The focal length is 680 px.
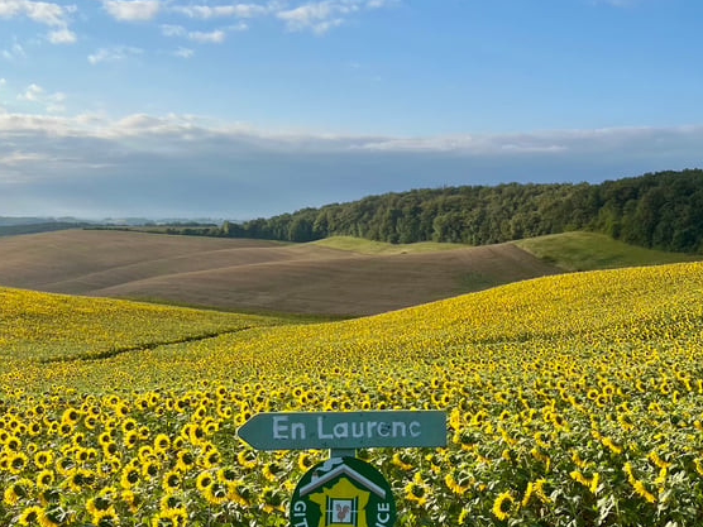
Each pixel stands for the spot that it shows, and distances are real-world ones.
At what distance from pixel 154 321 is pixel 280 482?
37.2 meters

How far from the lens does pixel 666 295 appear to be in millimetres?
31644

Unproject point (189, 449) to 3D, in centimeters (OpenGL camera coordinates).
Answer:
(-179, -204, -747)

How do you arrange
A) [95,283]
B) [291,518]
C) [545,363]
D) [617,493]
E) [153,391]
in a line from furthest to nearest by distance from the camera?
[95,283], [545,363], [153,391], [617,493], [291,518]

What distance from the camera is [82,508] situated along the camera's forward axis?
4938mm

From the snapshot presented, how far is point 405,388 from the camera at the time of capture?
451 inches

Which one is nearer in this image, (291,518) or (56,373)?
(291,518)

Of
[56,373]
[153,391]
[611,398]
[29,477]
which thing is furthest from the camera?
[56,373]

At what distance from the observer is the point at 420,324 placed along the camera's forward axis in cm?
3267

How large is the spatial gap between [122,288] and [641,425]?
208ft

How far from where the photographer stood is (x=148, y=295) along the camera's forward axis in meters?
62.1

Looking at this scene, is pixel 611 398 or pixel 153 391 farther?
pixel 153 391

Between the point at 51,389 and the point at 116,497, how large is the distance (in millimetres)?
11852

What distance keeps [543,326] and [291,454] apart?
22036mm

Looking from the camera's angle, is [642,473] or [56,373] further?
[56,373]

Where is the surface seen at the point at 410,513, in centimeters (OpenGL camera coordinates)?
(45, -194, -535)

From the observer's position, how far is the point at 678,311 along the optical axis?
87.8 feet

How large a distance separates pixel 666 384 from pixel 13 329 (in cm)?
3265

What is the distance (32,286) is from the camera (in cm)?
7197

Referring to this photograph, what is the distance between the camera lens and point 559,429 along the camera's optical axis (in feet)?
22.8

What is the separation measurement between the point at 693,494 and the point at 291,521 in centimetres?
313

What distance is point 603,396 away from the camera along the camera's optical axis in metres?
10.4

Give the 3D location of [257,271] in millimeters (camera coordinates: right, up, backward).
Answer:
(-9726, -791, -70167)
